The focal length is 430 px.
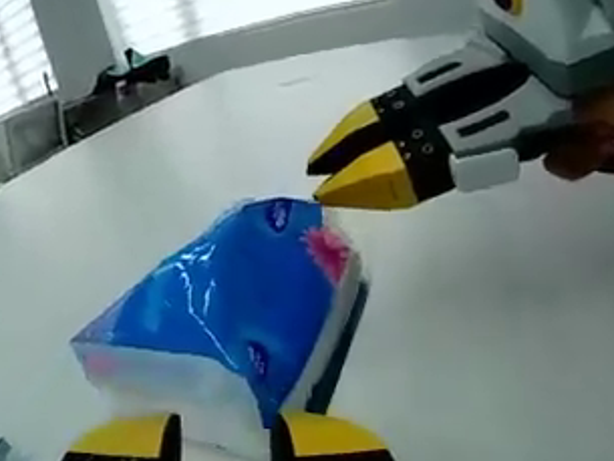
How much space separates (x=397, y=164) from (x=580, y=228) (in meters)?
0.17

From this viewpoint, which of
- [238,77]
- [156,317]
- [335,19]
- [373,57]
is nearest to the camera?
[156,317]

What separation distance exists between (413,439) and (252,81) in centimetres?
115.3

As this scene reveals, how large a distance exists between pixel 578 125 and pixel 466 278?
11.0 cm

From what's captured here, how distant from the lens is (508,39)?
0.600ft

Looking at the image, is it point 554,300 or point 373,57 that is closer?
point 554,300

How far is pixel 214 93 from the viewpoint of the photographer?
115.2 centimetres

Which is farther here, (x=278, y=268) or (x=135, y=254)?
(x=135, y=254)

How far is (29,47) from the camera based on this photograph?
8.954 ft

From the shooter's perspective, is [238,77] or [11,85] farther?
[11,85]

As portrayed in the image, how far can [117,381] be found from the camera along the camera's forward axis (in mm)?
173

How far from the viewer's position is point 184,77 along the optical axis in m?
2.40

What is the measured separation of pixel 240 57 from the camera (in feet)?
7.30

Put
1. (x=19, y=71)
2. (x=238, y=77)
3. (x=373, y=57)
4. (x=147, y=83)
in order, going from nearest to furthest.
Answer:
1. (x=373, y=57)
2. (x=238, y=77)
3. (x=147, y=83)
4. (x=19, y=71)

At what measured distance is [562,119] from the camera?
0.16m

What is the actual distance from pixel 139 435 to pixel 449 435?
0.12 meters

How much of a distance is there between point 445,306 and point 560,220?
123mm

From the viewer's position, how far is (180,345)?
0.15 m

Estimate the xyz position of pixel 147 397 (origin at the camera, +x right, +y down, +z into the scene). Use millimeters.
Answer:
(-68, 76, 170)

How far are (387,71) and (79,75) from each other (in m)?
2.71

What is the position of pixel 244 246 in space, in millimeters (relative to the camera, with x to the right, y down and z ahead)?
(-27, 7, 186)

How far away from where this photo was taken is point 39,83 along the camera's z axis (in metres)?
2.89

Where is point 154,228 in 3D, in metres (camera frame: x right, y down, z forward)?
(-0.150, -0.001, 0.402)
